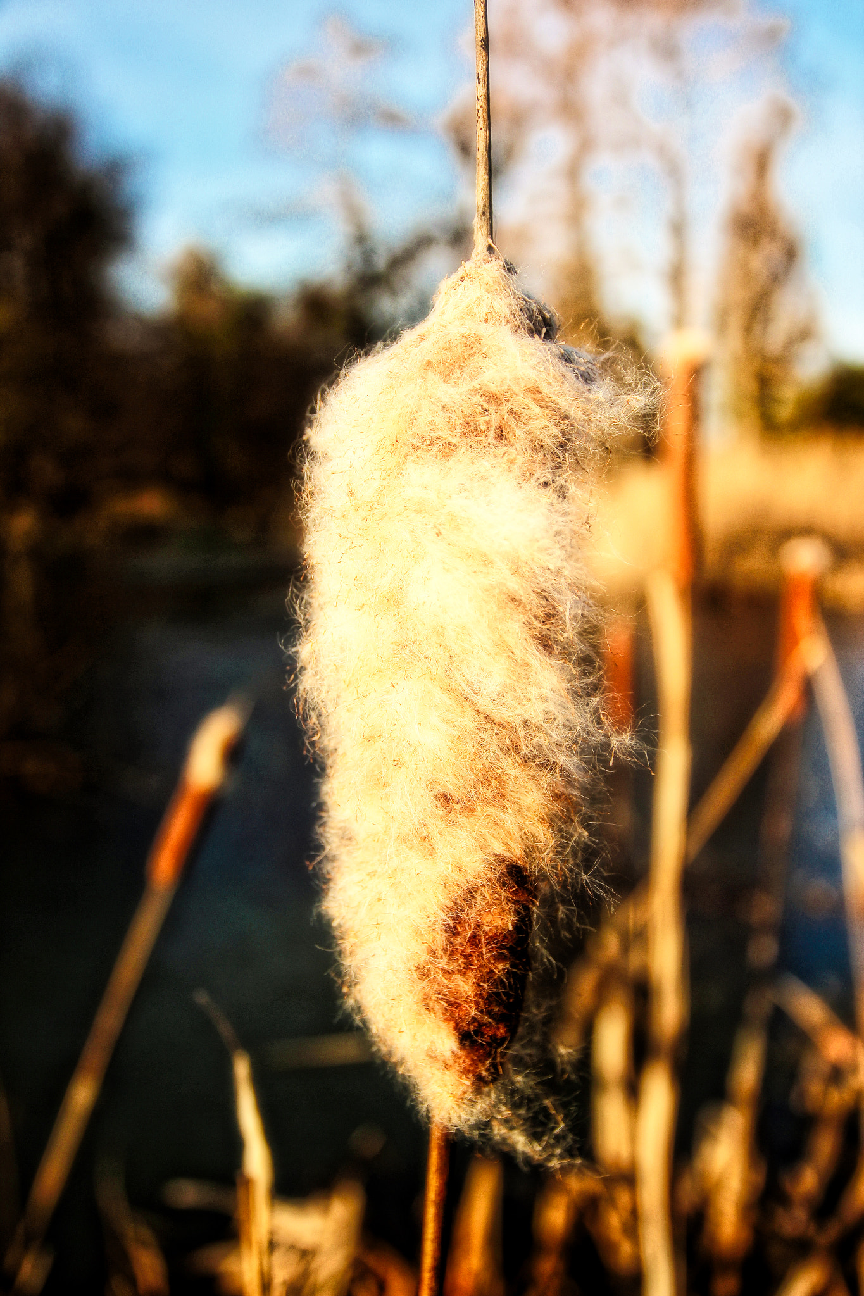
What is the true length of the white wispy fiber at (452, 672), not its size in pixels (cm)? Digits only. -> 14
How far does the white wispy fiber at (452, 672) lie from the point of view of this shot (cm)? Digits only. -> 16
